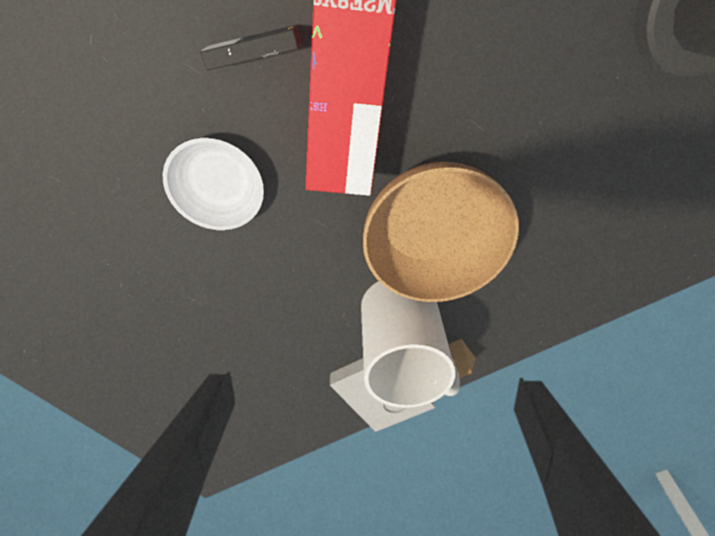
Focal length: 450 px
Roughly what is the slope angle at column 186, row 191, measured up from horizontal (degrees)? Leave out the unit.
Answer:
46
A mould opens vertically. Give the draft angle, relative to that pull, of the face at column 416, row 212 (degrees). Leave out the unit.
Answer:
90
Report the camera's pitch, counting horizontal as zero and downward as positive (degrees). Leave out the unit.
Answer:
56
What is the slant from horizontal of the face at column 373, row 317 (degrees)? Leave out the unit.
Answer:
90
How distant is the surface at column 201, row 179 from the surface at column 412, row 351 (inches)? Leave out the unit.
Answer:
10
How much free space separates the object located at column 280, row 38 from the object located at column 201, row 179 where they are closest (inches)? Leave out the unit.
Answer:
2
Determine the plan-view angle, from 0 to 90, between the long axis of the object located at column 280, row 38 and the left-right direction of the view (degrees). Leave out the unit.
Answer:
12
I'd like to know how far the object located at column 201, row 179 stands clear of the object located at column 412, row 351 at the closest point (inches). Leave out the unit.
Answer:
5
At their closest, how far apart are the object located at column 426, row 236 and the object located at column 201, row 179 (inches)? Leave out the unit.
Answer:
3
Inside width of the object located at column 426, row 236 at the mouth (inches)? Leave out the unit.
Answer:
5
